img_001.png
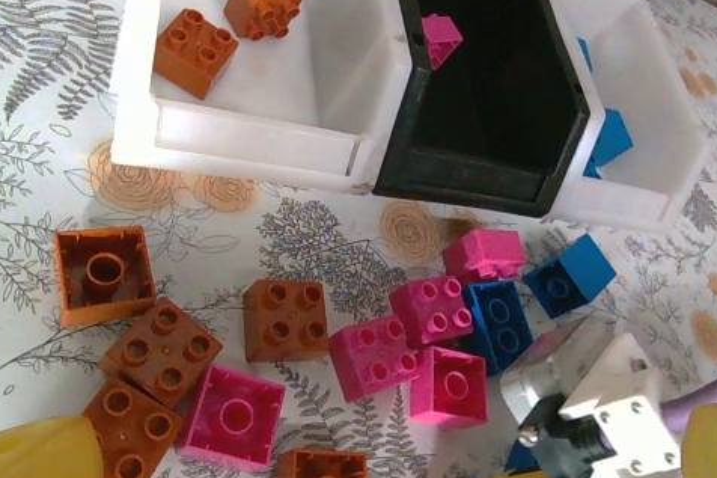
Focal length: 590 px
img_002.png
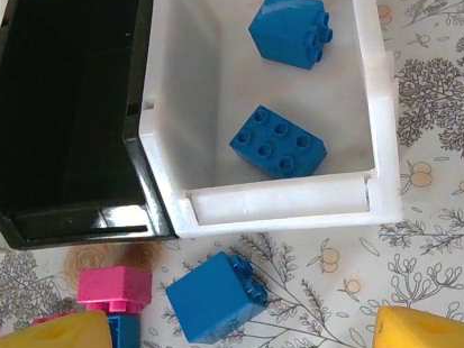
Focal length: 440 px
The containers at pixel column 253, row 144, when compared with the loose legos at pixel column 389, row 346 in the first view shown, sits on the left.
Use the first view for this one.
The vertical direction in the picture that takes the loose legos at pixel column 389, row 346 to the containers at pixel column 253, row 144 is up.
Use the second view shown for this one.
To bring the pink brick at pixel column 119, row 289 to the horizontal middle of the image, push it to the right.
